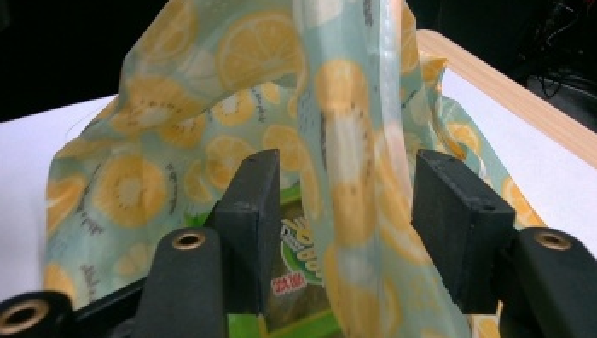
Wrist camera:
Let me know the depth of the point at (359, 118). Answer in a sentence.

The distance between the lens and the point at (359, 118) is 0.101 m.

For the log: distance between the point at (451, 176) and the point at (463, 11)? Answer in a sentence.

From the point at (451, 176) to the point at (463, 11) it is 1.560 m.

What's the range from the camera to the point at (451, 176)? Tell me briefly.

The point at (451, 176) is at a depth of 0.083 m.

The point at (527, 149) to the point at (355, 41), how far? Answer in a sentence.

The real-world distance between the point at (527, 149) and the point at (355, 41) is approximately 0.339 m.

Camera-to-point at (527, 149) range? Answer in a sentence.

The camera's distance to the point at (527, 149) comes out to 0.353 m.

